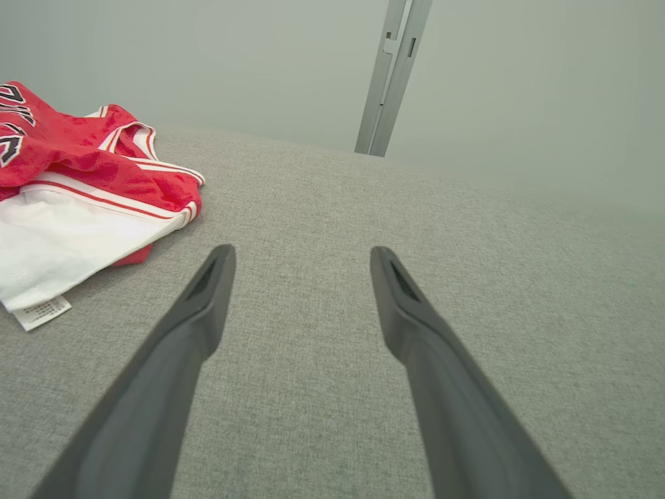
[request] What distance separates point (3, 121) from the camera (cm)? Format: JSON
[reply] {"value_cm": 23.5}
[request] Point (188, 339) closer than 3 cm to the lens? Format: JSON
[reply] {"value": false}
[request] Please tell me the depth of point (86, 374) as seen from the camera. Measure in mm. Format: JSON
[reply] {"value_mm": 166}
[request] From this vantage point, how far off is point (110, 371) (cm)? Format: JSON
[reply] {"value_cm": 17.1}
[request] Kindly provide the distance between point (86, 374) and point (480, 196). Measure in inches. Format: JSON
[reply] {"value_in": 16.3}
